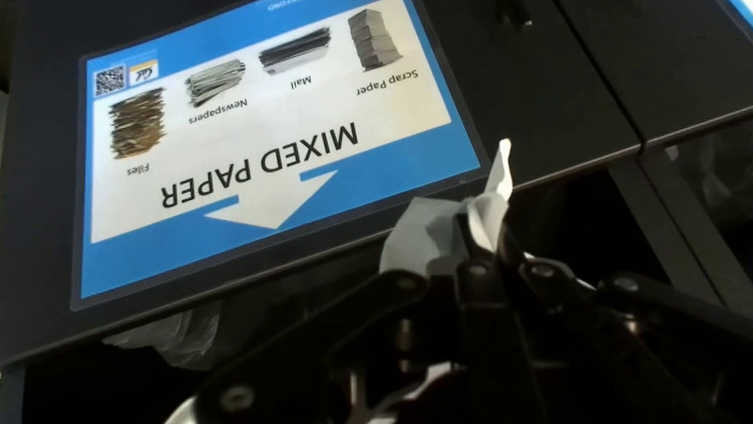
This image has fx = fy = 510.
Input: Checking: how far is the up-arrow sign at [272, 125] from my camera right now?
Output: 0.374m
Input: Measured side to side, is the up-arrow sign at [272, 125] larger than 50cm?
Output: no
